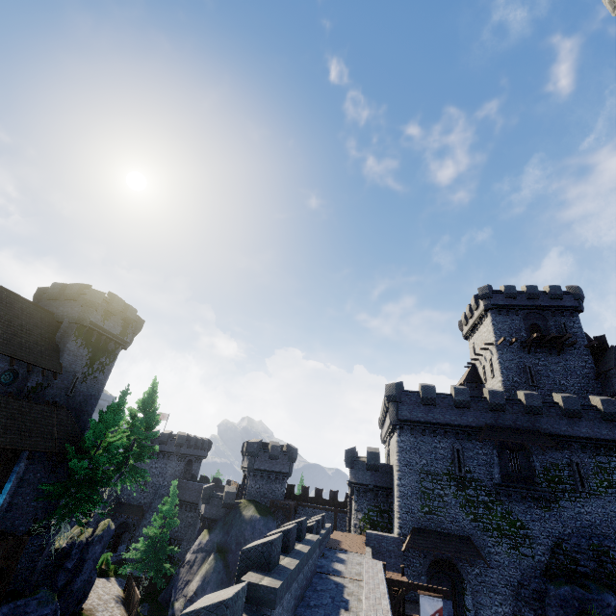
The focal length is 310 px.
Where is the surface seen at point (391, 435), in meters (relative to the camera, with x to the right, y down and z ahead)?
(9.03, 13.83, 33.41)

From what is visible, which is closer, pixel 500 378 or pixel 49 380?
pixel 49 380

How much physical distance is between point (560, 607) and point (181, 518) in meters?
47.0

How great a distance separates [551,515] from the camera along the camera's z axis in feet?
81.1

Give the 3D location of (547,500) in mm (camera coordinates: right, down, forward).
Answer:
(19438, 15684, 25031)

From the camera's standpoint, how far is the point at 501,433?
27266 mm

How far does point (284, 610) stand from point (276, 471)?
3232 centimetres

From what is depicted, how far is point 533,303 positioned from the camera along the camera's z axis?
38406mm

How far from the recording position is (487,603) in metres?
22.9

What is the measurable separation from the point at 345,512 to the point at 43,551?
3048 centimetres

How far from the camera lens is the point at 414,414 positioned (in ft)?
97.0

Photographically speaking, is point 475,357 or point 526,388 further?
point 475,357

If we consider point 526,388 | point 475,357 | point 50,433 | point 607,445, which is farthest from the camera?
point 475,357

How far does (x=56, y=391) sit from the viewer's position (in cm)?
2747

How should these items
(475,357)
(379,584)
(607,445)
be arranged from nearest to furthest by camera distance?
1. (379,584)
2. (607,445)
3. (475,357)

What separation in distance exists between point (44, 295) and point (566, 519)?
2016 inches

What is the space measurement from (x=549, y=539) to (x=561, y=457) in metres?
6.44

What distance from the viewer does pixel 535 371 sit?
115 ft

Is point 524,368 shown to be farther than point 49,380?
Yes

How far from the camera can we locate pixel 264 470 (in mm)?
40312

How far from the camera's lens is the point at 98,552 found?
25469mm

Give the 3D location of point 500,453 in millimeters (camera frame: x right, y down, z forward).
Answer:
(17279, 13057, 27578)

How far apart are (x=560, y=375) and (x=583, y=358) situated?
3.57 m
